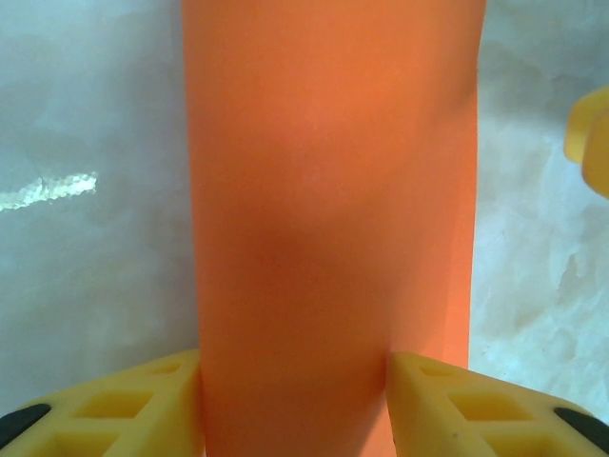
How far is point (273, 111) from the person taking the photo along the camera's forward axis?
0.08 m

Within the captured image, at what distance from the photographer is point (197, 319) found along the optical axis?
94 mm

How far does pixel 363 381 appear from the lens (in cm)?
9.6

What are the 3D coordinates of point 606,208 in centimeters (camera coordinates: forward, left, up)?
(13.9, -11.6, 0.9)

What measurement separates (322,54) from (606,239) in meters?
0.14

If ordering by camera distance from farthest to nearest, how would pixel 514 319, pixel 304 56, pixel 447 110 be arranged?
pixel 514 319, pixel 447 110, pixel 304 56

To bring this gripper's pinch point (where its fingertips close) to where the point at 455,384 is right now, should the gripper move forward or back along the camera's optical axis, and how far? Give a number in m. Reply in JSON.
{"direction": "back", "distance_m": 0.022}

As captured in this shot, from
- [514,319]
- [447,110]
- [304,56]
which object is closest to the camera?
[304,56]

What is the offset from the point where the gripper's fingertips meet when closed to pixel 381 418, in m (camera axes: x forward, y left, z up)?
(0.007, -0.022, -0.016)

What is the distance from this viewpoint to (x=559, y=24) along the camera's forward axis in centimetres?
11.4

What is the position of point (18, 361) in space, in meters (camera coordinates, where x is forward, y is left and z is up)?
(0.082, 0.062, -0.029)

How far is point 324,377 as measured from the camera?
9.1 cm

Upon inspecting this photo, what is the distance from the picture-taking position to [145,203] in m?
0.08

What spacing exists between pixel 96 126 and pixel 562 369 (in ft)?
0.60

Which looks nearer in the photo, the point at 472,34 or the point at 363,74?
the point at 363,74

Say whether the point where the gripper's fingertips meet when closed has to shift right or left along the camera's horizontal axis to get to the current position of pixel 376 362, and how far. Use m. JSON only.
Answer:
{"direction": "right", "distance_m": 0.020}

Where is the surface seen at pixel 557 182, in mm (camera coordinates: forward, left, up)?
(127, -89, 17)

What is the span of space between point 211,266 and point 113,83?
0.143 feet

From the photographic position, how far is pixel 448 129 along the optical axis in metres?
0.11

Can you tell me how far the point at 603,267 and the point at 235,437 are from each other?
0.493ft

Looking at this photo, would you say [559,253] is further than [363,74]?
Yes

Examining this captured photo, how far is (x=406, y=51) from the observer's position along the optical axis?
9.0 cm

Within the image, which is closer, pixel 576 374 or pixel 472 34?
pixel 472 34

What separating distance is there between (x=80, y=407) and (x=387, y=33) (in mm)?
98

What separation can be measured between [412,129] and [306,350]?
0.06 m

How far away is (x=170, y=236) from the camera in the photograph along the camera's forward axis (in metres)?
0.09

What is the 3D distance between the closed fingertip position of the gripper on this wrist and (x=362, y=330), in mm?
18
